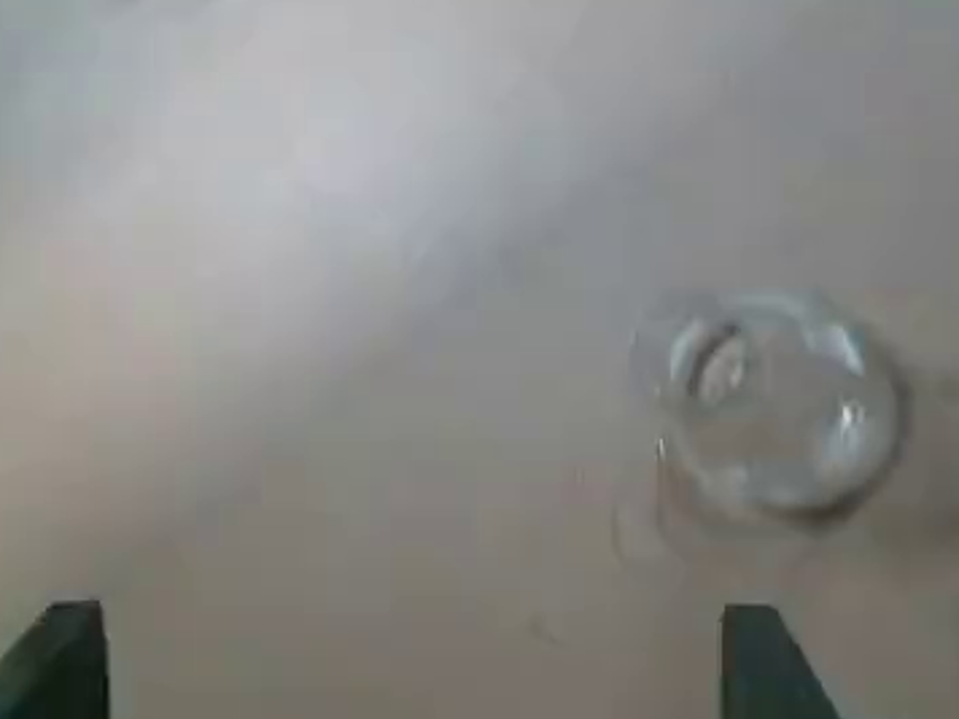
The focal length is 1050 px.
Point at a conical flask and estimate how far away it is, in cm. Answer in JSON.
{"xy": [777, 399], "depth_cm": 43.4}
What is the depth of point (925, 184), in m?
0.429
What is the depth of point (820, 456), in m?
0.421
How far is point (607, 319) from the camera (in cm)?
47.5
